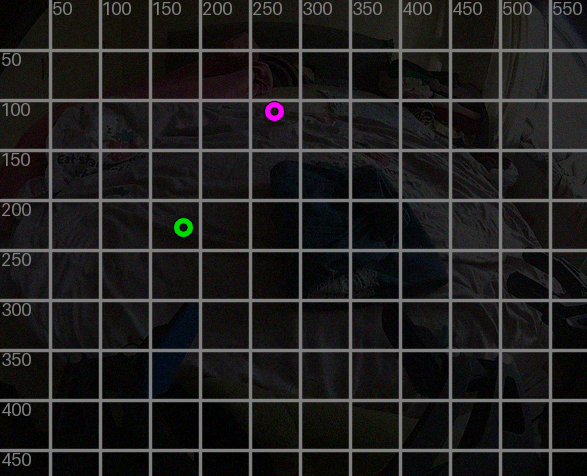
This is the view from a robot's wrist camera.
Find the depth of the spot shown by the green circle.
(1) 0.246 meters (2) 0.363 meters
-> 1
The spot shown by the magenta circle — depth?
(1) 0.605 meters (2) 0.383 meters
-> 1
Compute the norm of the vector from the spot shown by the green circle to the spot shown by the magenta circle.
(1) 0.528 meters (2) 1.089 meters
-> 1
